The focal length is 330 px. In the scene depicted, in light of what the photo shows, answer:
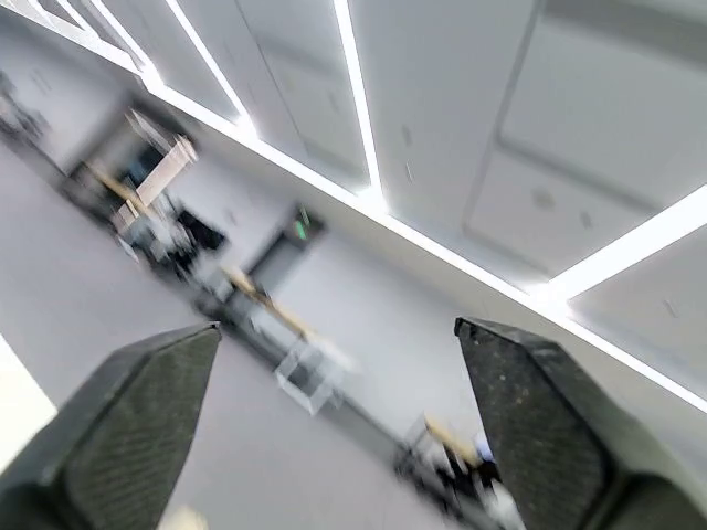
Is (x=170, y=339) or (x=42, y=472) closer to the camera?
(x=42, y=472)

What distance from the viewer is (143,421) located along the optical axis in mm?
65

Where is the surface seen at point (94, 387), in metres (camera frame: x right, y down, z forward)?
(-0.047, 0.017, 0.062)

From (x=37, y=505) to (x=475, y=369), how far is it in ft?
0.297

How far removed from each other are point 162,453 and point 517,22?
6.422 feet

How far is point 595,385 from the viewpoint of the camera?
0.197 ft

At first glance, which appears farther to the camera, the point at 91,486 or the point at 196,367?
the point at 196,367

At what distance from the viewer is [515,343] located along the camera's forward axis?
0.236 feet

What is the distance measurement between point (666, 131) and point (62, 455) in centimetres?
208.8

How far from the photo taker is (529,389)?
0.217 ft

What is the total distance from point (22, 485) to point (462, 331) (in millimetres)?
98

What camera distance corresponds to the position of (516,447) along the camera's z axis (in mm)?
70

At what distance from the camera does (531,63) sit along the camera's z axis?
152.7cm

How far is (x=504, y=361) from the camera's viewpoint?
75 mm

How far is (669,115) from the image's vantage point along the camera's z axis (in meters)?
1.366

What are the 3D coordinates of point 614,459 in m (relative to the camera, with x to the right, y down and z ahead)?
(0.038, 0.024, 0.048)

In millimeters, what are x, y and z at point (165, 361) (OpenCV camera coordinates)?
(-39, 15, 71)

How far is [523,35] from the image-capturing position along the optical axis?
4.807 feet

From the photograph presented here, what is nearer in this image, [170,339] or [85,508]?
[85,508]

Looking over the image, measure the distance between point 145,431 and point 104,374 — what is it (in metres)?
0.013
